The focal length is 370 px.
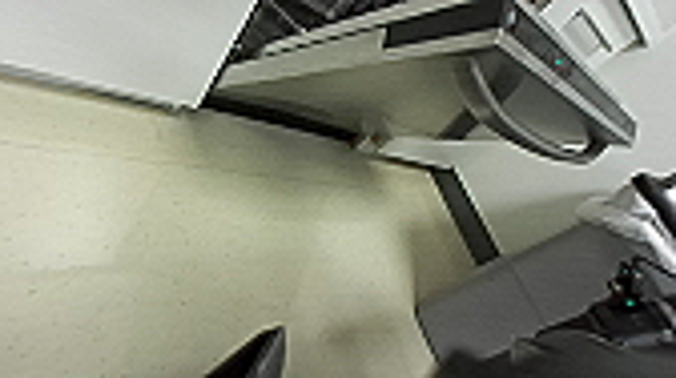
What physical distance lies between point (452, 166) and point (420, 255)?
0.518 meters

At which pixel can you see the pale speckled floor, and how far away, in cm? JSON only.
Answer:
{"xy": [146, 219], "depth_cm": 79.1}

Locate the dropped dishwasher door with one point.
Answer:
(404, 58)

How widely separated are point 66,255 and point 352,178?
87.2cm

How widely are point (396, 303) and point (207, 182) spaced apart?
0.654 metres

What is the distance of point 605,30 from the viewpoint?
1.134 meters

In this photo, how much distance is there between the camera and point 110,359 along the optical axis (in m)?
0.647

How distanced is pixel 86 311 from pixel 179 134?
466 millimetres

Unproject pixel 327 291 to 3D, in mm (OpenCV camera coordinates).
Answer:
(-26, 277, 982)

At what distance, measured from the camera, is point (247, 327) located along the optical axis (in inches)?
31.69

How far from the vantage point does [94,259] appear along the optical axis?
70.3cm

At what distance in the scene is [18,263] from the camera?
0.638 m

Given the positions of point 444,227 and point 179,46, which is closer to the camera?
point 179,46

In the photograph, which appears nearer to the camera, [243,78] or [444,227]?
[243,78]

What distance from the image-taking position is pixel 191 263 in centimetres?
80.2

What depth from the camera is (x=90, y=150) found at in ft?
2.602

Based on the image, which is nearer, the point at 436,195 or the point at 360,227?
the point at 360,227

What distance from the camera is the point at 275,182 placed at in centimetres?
107.2

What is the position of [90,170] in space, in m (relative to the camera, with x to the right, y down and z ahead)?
(-0.524, -0.038, 0.775)
